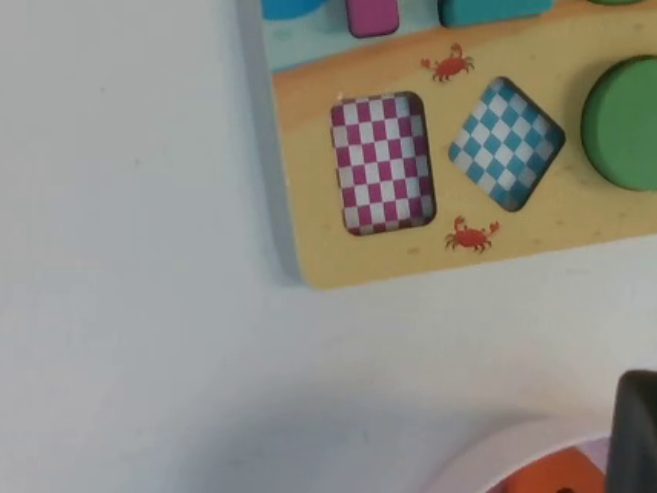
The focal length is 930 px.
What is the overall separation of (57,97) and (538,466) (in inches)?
5.91

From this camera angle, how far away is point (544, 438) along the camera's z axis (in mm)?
233

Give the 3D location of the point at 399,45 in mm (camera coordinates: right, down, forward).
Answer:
(18, -51, 234)

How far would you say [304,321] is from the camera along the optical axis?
9.29 inches

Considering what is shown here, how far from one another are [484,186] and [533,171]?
0.01 m

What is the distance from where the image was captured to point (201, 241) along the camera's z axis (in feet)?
0.75

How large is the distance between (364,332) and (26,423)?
0.09 meters

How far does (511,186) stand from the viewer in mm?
239

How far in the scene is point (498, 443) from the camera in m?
0.24

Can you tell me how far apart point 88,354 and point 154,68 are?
0.07 m

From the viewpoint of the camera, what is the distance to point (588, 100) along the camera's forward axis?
235mm

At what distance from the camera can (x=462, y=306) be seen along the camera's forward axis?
0.25 m

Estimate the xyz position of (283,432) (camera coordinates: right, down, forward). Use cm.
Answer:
(-1.1, 4.7, 23.6)

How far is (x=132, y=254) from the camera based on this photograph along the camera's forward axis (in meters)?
0.23

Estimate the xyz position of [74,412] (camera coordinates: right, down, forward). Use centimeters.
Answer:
(-6.2, 4.0, 22.8)

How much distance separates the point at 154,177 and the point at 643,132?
12.2 centimetres

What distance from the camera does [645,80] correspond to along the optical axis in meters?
0.23

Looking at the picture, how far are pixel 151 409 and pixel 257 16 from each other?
0.10 metres
